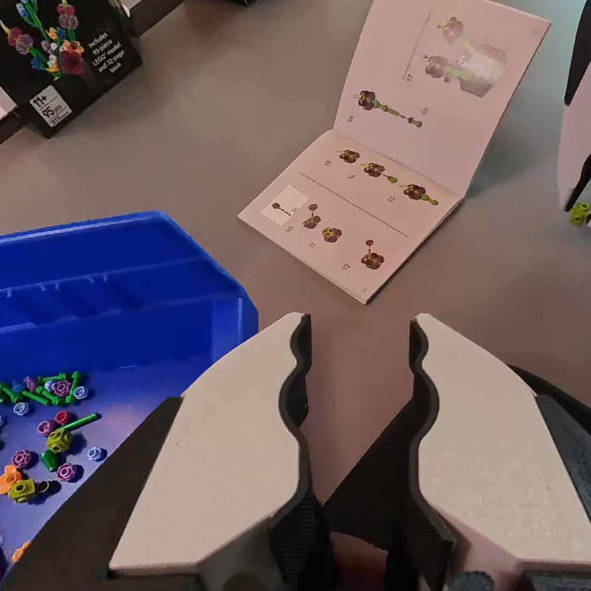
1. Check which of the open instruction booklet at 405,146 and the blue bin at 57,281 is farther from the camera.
The open instruction booklet.
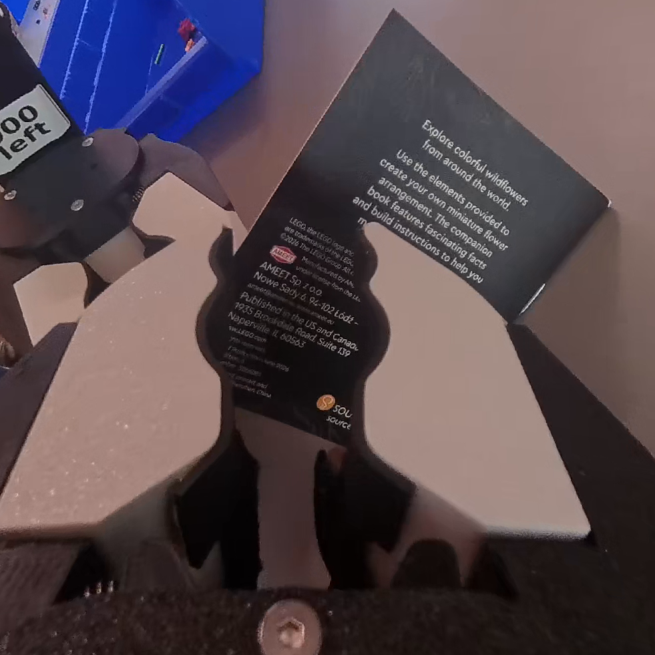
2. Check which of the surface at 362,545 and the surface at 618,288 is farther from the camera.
The surface at 362,545.
